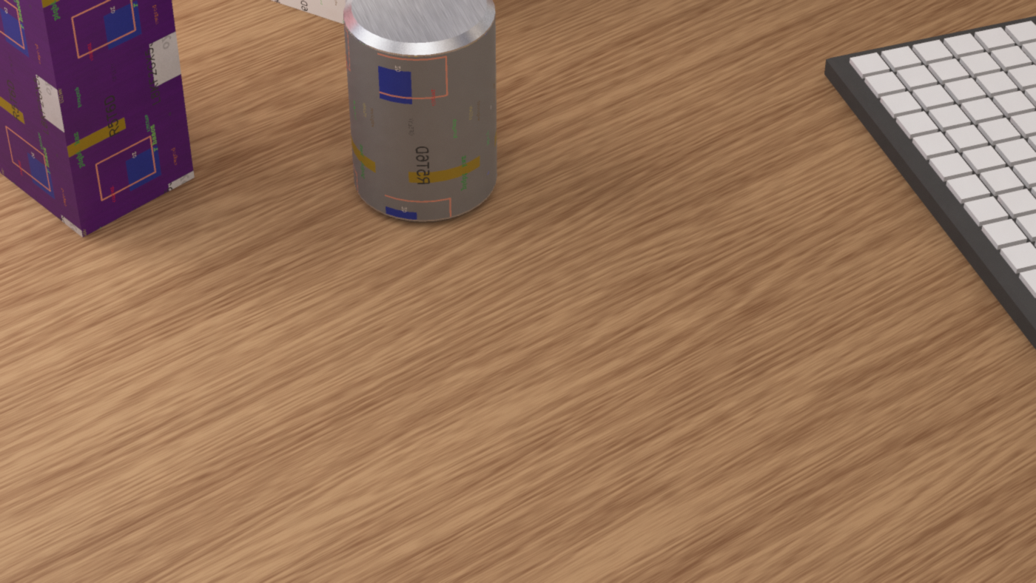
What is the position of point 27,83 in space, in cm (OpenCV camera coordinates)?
(-23.8, -10.1, 105.1)

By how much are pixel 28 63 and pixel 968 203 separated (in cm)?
46.7

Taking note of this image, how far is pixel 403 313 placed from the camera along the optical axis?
104.7 cm

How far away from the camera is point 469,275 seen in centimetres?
106.8

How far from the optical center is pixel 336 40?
122.2 centimetres

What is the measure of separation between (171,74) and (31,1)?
95mm

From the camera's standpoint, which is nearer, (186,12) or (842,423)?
(842,423)

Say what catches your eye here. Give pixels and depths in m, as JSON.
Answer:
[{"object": "can", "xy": [422, 105], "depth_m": 1.046}]

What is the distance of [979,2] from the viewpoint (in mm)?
1250

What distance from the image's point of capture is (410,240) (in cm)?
108.9

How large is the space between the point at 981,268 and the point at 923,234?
0.140 feet

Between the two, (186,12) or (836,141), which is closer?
(836,141)

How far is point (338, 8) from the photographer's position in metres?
1.23

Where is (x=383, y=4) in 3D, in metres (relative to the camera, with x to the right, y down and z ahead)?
(-0.065, -0.140, 1.052)

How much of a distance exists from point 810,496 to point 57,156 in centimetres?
40.4

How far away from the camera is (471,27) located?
1.04 m

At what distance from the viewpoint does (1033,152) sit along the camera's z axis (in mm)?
1115

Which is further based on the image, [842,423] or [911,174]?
[911,174]
